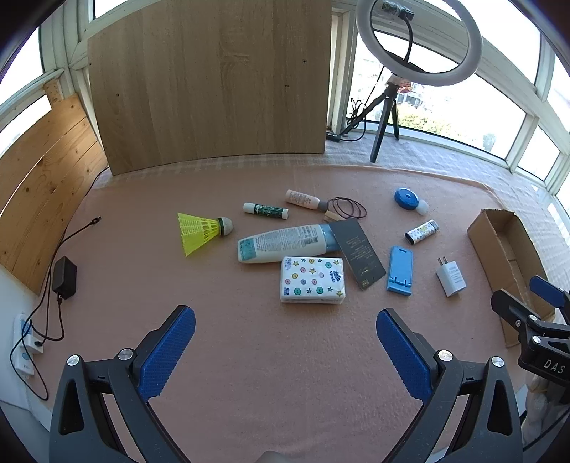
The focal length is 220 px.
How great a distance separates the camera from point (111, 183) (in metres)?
0.413

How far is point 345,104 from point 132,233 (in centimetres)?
53.9

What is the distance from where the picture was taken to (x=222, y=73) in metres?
0.316

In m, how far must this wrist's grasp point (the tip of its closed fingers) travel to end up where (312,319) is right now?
0.135

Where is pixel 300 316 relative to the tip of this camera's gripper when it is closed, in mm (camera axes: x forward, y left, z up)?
(121, -17, -53)

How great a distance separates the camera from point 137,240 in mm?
312

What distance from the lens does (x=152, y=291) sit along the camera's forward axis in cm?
26.3

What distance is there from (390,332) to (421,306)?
219 mm

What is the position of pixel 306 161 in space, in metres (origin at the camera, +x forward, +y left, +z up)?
(0.434, -0.042, 0.170)

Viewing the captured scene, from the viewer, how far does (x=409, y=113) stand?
0.511 metres

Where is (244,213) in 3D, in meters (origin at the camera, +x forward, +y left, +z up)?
(0.346, 0.066, 0.047)

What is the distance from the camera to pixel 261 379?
0.207 metres

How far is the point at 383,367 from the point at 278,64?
0.512m

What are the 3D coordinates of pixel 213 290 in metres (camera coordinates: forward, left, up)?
(0.268, 0.094, -0.061)

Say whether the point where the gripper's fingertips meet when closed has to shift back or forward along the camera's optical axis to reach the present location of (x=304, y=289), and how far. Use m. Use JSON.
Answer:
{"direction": "forward", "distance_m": 0.112}

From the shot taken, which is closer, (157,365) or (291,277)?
(157,365)

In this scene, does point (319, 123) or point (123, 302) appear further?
point (319, 123)

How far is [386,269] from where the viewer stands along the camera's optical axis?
0.945 ft

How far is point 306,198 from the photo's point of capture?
13.42 inches

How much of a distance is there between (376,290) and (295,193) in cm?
19.1

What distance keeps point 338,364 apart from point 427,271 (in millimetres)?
196

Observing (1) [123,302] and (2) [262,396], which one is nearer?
(2) [262,396]

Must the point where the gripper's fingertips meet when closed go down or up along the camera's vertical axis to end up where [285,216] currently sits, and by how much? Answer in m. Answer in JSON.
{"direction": "up", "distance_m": 0.076}

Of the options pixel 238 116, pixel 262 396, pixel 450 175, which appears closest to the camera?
pixel 262 396

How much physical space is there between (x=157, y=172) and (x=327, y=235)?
407 millimetres

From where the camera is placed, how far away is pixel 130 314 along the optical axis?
0.784ft

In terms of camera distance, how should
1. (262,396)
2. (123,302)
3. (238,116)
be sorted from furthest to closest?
(238,116)
(123,302)
(262,396)
